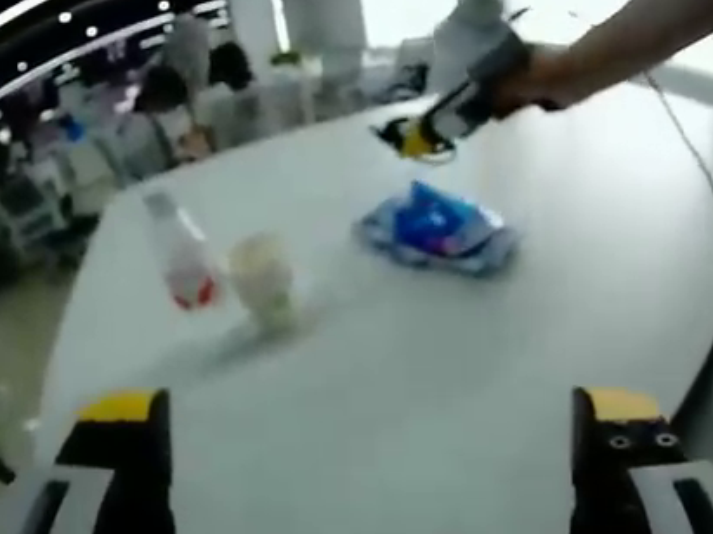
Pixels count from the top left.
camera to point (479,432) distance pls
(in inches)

9.5 inches

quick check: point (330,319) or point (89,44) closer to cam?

point (330,319)

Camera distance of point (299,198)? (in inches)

25.5 inches

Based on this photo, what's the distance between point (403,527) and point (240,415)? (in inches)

6.5 inches

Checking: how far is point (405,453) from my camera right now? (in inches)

9.5 inches

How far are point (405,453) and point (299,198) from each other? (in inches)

19.7 inches

